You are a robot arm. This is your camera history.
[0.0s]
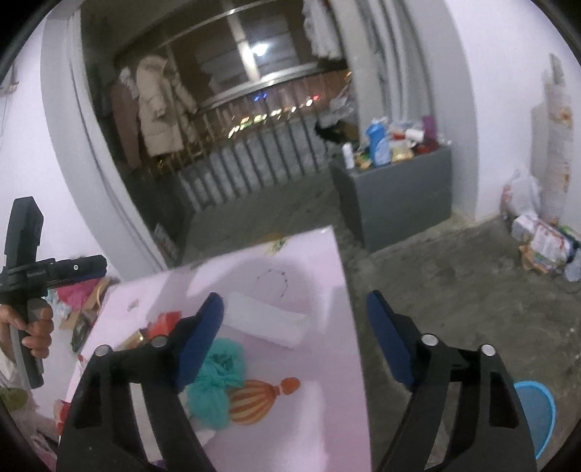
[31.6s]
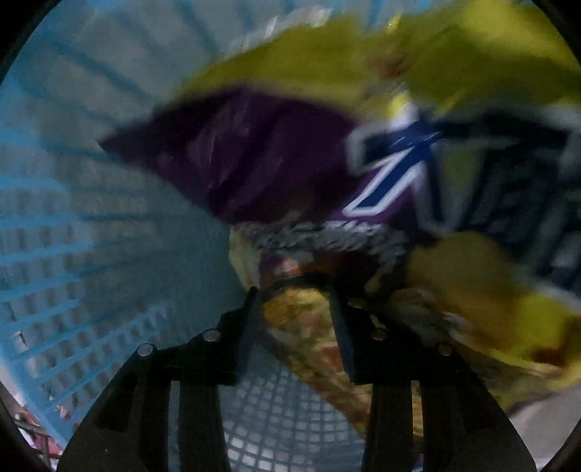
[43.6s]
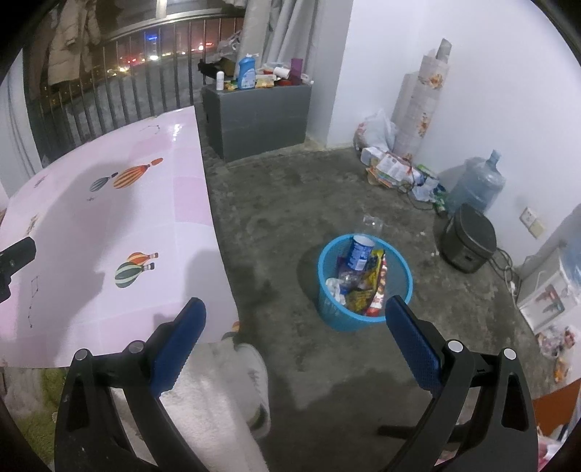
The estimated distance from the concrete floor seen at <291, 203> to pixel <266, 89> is 0.62 meters.
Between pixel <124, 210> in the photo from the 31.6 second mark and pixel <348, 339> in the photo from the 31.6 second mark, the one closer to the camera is pixel <348, 339> in the photo from the 31.6 second mark.
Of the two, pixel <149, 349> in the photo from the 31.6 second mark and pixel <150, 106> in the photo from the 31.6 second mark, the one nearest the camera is pixel <149, 349> in the photo from the 31.6 second mark.
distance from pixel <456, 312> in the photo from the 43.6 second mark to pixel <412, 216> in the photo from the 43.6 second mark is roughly 0.53 meters
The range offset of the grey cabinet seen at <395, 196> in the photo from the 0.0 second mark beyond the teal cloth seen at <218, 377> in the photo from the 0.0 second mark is 0.70 meters.
